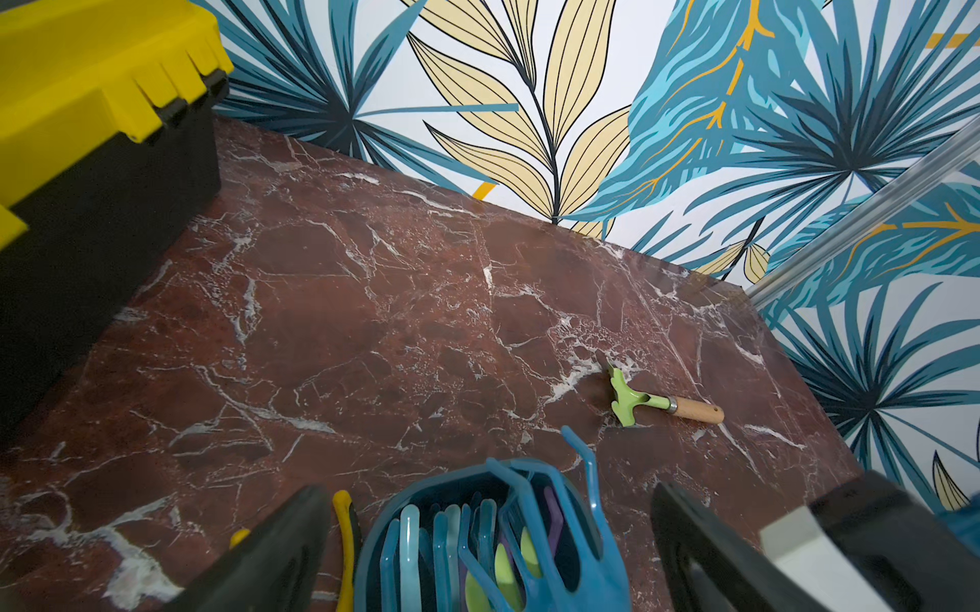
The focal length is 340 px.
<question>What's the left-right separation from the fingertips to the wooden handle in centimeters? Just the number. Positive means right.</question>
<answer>26.5</answer>
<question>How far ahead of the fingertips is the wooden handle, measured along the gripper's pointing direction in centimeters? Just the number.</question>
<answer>27.2</answer>
